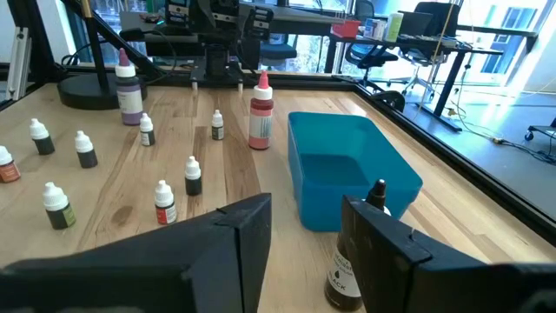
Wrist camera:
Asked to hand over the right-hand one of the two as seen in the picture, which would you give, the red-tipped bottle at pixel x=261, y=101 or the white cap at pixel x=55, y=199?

the red-tipped bottle

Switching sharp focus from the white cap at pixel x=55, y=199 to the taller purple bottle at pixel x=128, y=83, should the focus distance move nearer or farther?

farther

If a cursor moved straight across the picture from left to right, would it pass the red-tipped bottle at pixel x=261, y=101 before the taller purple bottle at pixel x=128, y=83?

no

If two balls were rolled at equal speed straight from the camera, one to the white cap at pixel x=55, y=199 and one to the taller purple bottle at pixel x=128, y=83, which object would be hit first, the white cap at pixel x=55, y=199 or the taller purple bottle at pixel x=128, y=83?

the white cap

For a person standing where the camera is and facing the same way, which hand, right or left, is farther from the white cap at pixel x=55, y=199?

right

